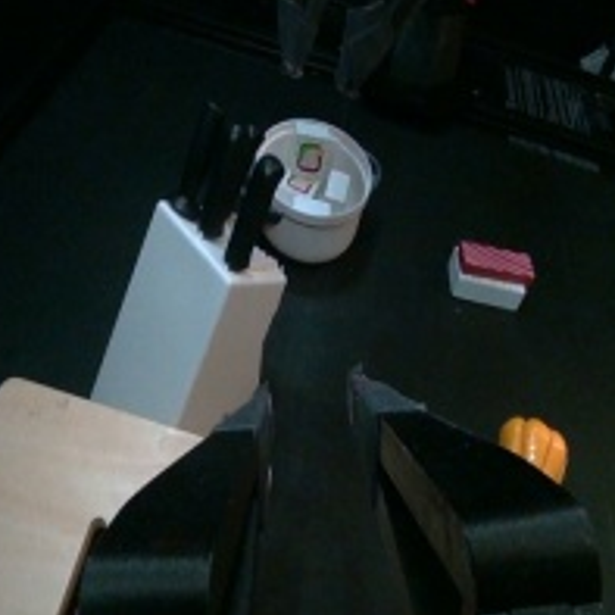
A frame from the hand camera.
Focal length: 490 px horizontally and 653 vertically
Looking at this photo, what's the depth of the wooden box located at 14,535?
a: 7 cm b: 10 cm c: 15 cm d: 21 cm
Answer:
d
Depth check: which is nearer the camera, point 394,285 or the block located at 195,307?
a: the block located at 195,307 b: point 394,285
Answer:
a
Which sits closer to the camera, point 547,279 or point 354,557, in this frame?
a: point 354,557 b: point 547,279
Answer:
a
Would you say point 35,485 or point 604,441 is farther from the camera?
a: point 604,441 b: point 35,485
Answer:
a
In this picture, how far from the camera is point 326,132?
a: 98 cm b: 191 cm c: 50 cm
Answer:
c
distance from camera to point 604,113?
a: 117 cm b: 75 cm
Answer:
b
